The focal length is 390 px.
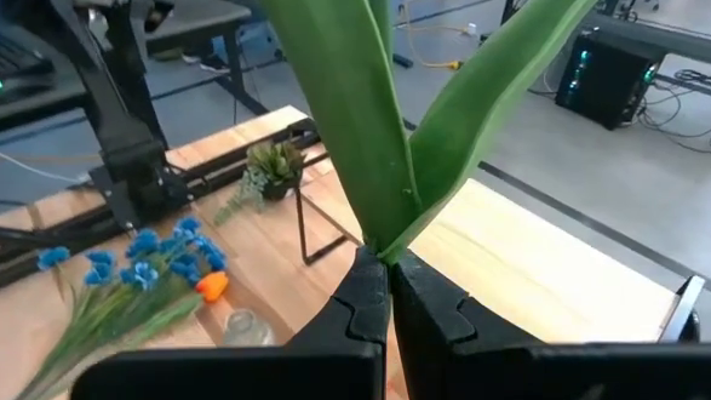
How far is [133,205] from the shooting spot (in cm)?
66.6

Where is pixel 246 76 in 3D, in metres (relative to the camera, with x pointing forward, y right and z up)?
(3.011, -0.842, 0.950)

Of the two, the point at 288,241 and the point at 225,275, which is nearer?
the point at 225,275

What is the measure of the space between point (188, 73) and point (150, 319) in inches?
117.49

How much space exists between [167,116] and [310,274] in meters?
2.376

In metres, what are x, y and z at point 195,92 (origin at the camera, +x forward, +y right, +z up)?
(2.819, -1.157, 0.776)

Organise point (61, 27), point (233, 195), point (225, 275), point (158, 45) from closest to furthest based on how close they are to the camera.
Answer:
1. point (61, 27)
2. point (225, 275)
3. point (233, 195)
4. point (158, 45)

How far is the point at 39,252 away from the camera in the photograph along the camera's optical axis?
608 mm

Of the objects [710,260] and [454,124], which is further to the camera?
[710,260]

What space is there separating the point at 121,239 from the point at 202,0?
35.11 inches

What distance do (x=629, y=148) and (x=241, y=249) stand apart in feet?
8.349

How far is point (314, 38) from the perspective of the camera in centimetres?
8.8

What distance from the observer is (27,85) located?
870 mm

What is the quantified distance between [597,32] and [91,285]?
291.7cm

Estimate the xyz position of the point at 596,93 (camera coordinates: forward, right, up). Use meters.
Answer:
(2.512, 1.566, 0.689)

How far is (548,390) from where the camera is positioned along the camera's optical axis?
37 mm

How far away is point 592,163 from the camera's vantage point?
223.3cm

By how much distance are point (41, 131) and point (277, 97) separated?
149.4 centimetres

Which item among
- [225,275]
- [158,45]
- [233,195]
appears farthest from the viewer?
[158,45]

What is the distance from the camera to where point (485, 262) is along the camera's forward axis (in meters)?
0.434

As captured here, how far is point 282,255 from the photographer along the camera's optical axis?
63.0 cm

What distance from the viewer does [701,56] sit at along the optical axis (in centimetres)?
220.3

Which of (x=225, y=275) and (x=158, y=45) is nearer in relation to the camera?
(x=225, y=275)
